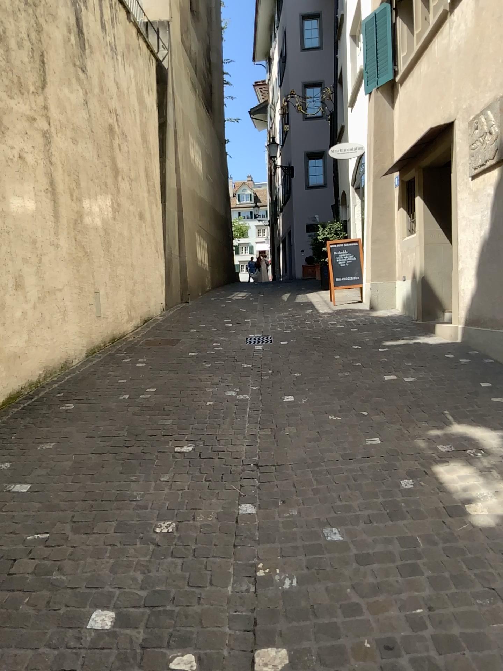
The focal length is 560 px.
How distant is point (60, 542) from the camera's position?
2.64m

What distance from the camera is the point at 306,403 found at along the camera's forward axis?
179 inches

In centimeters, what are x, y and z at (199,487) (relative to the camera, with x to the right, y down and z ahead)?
(-30, 88, 317)

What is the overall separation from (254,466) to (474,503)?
1.27 metres

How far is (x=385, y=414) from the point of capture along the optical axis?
13.8 feet

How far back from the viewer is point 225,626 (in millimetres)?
2086

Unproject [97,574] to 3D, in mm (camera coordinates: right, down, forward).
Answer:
(-672, 1039, 2404)

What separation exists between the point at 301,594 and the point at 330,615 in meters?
0.16

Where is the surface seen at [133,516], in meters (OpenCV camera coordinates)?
(-0.61, 0.94, 2.86)

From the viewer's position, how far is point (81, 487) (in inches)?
125

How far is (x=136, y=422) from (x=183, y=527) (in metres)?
1.58

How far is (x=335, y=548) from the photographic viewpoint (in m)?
2.54

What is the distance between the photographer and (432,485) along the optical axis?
9.98 feet

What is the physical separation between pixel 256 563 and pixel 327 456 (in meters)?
1.19

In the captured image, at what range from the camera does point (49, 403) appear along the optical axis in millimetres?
4762

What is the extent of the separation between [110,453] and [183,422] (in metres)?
0.70

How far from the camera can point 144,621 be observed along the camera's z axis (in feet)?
6.94
